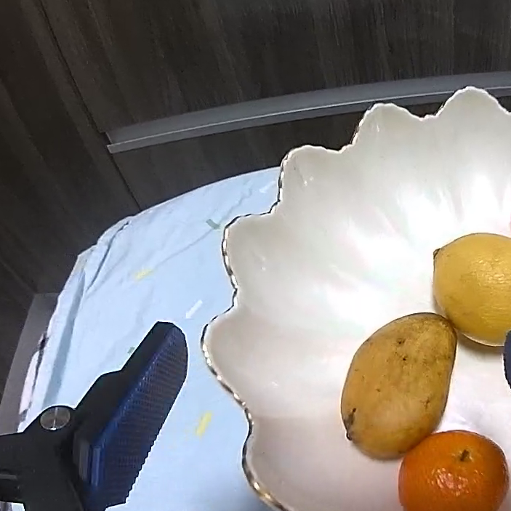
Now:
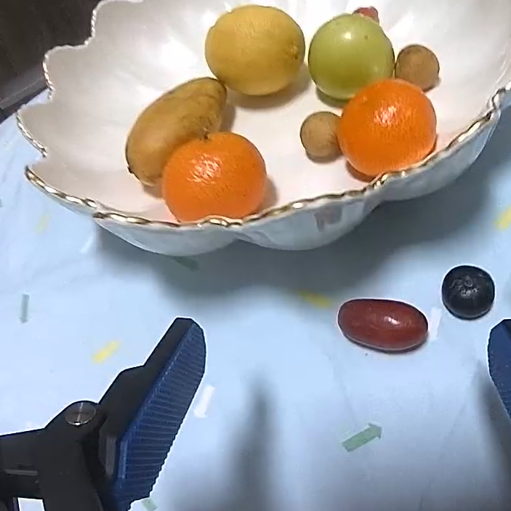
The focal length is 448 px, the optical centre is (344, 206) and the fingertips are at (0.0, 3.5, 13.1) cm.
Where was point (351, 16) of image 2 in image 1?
out of view
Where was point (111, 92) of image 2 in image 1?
[305, 283]
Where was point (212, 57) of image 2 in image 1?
[443, 292]
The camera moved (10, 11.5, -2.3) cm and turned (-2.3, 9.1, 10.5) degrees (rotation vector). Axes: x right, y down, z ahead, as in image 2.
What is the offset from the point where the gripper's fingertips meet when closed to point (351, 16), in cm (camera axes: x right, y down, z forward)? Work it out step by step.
Match in image 1: out of view, so can't triangulate
Depth by eye ≈ 22.9 cm
Right of the camera ≈ 0.4 cm
Down from the camera ≈ -10.4 cm
From the fingertips = (right, down, depth) - fingertips = (0.4, -10.4, 22.9) - (0.0, 3.5, 13.1) = (0.4, -13.9, 9.8) cm
Between the fingers? no
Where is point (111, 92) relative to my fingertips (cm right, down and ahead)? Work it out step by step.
Match in image 1: (305, 283)
Lens distortion: too large to triangulate
Depth by eye ≈ 25.8 cm
Right of the camera ≈ -15.2 cm
Down from the camera ≈ -7.4 cm
From the fingertips = (right, down, depth) - fingertips = (-15.2, -7.4, 25.8) - (0.0, 3.5, 13.1) = (-15.2, -10.9, 12.7) cm
Between the fingers? no
